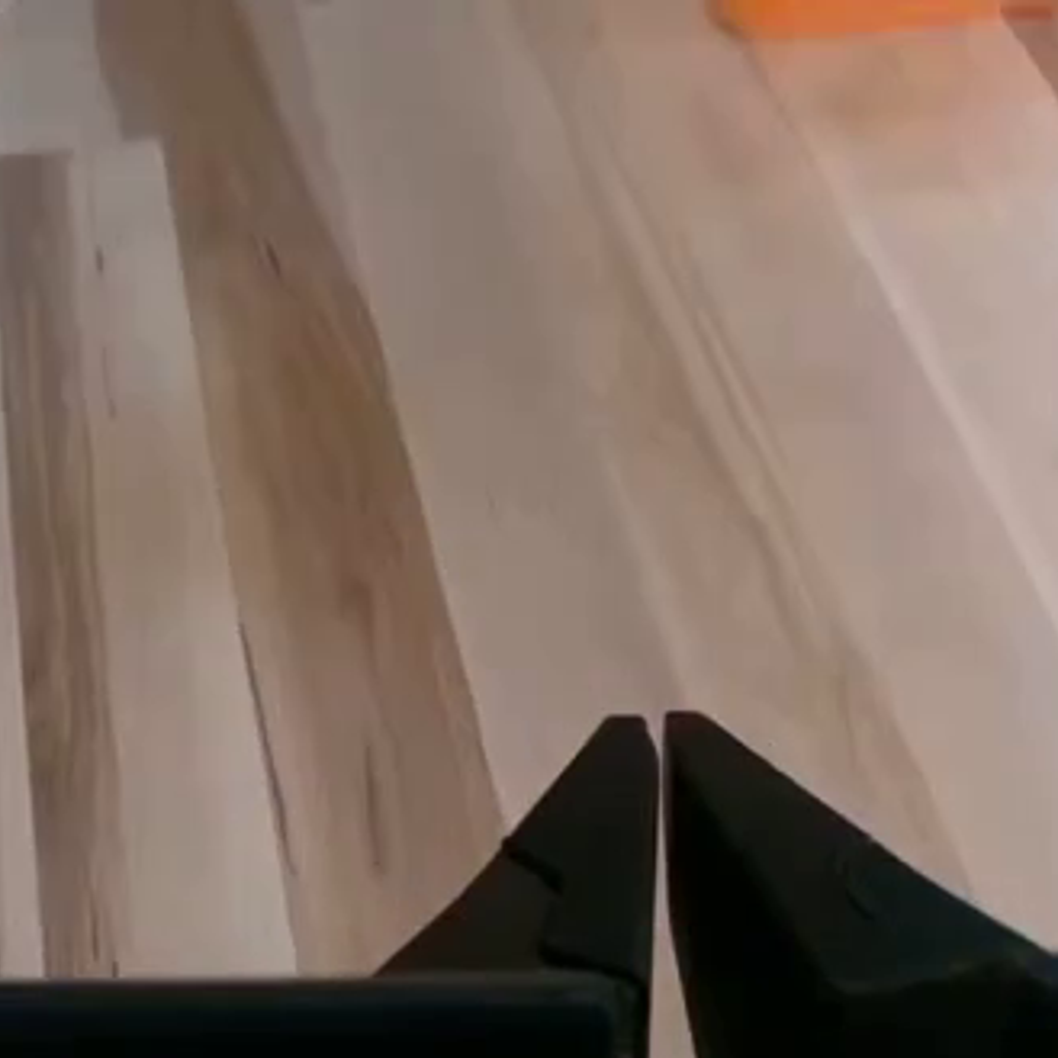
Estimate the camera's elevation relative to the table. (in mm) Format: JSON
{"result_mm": 211}
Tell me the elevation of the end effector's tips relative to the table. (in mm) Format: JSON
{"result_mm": 105}
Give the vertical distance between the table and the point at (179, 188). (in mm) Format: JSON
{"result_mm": 0}
